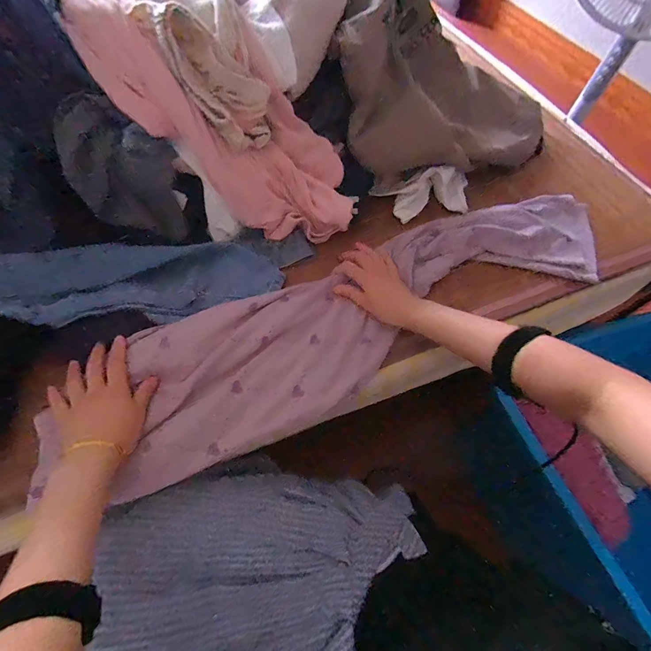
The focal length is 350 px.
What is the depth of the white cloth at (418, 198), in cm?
60.6
